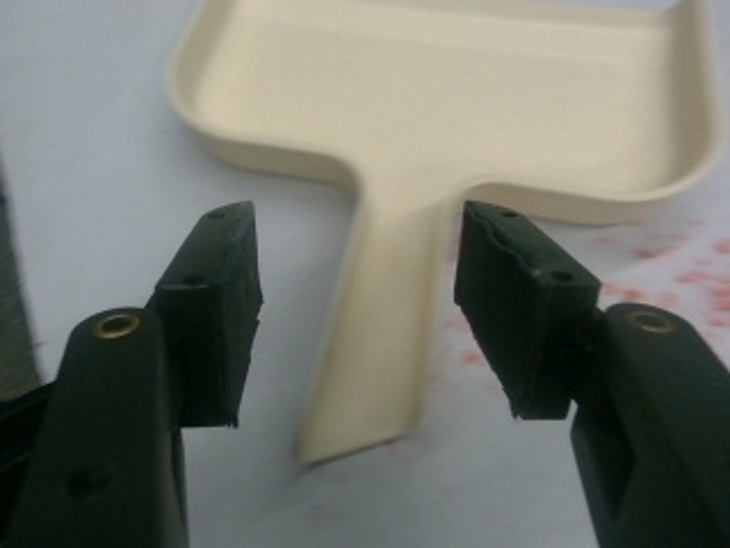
Depth-wise, of the cream dustpan @ 443,103 and the spot at 658,275, the nearer is the spot at 658,275.
The scene depth at the spot at 541,227 is 16 cm.
The distance from the camera to the spot at 188,163 is 17 cm.
The vector from the spot at 537,380 to the spot at 436,355 has a length of 6 cm.
Measured from the camera, the spot at 537,380 is 9 cm away.
The estimated depth of the spot at 436,355 from the camera is 14 cm.
